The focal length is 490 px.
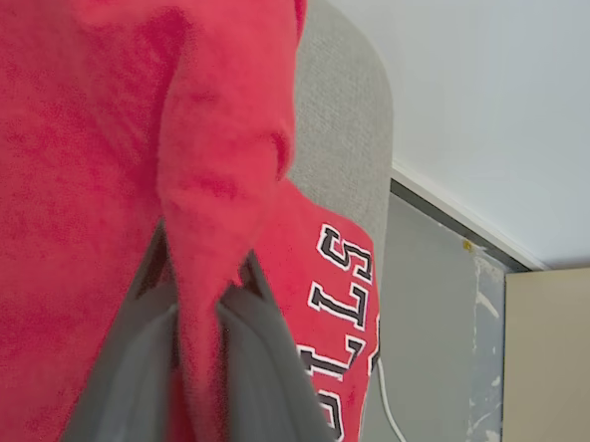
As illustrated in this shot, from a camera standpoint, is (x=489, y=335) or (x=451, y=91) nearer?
(x=451, y=91)

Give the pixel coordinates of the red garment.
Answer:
[25, 193]

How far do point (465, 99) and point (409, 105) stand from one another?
0.07 m

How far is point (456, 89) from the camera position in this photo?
2.069 ft

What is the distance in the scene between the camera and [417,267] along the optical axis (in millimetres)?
910

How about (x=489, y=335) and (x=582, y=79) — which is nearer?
(x=582, y=79)

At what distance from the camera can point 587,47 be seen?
0.55m

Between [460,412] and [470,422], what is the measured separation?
0.03 m

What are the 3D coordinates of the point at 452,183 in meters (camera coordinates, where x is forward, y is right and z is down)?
(0.808, 0.241, -0.059)

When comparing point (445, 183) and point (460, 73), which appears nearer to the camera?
point (460, 73)

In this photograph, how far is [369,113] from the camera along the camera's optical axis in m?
0.41

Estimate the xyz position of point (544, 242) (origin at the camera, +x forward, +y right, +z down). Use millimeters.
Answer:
(922, 427, 36)

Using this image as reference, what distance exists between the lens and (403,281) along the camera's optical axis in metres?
0.89

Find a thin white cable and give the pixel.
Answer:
(398, 432)

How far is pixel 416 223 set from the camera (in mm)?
935

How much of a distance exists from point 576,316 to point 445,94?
2.067ft

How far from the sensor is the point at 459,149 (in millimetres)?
733

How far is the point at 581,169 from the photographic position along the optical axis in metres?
0.72

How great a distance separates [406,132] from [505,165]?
5.99 inches
